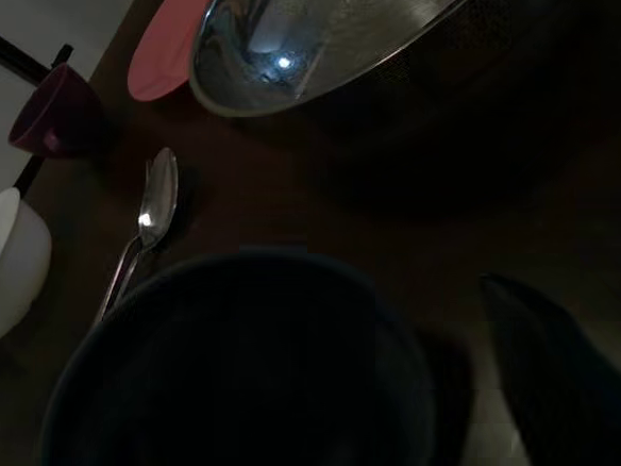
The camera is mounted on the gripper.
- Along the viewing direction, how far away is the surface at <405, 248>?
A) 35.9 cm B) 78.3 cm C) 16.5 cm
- C)
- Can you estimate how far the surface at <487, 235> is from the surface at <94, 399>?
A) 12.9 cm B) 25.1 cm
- A)
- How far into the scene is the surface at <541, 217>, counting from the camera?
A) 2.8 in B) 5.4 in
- B)
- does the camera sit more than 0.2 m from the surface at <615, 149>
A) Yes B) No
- B)
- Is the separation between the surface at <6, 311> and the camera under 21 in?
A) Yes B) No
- A)
